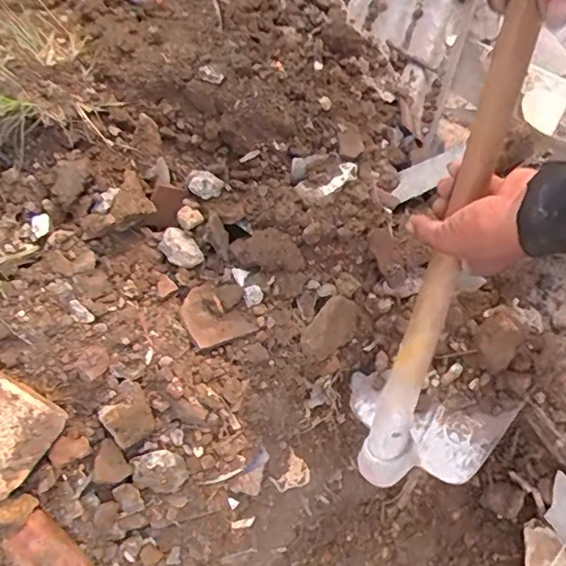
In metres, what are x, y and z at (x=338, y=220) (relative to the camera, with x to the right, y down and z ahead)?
(0.080, -0.089, 0.786)

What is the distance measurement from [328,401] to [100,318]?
0.336 metres

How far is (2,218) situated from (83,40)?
257 mm

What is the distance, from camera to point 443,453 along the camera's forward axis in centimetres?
66.3

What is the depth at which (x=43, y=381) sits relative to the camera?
0.673 m

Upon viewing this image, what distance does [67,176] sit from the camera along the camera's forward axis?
671 mm

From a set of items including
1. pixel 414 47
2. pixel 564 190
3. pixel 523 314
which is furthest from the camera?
pixel 414 47

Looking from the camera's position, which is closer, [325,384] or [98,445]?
[98,445]

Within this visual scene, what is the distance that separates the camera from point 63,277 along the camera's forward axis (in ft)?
2.225

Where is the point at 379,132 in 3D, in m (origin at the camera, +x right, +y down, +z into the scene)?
(0.153, -0.238, 0.869)

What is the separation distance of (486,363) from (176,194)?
1.478 feet

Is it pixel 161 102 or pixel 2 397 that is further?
pixel 161 102

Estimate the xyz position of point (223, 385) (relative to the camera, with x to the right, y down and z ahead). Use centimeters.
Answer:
(-7.8, 13.4, 71.5)

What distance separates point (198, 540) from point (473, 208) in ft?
1.823

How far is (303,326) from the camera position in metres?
0.766

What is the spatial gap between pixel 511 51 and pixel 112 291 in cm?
52.1

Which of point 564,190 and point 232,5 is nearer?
point 564,190

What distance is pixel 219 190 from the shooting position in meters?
0.750

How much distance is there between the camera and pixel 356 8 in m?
0.981

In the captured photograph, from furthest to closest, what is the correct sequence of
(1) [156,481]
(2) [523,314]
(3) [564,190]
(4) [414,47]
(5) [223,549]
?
(4) [414,47] > (2) [523,314] > (5) [223,549] > (1) [156,481] > (3) [564,190]

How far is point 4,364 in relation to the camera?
2.184 feet

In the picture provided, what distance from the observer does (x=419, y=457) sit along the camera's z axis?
65.8 centimetres

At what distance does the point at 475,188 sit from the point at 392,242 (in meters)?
0.335
